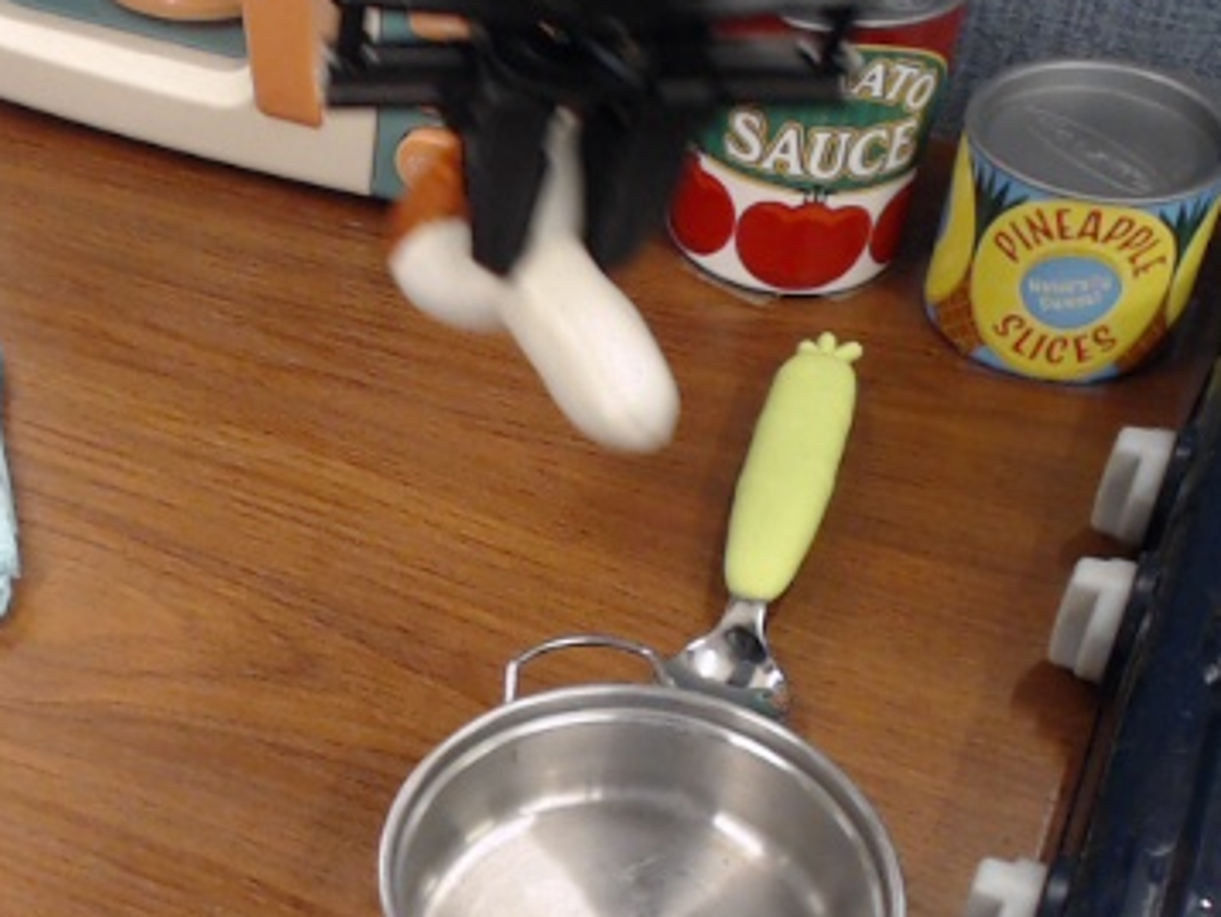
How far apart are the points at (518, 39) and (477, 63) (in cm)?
0.9
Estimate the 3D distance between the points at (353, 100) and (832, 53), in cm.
9.1
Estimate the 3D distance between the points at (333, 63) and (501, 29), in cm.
3.3
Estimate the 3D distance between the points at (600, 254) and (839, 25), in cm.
6.4
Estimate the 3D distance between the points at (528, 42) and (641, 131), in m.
0.027
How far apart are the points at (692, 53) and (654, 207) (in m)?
0.033
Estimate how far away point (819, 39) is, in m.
0.390
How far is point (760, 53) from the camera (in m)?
0.395
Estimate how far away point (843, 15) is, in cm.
37.9
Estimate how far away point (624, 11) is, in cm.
36.9
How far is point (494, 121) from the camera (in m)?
0.385
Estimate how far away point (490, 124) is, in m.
0.385
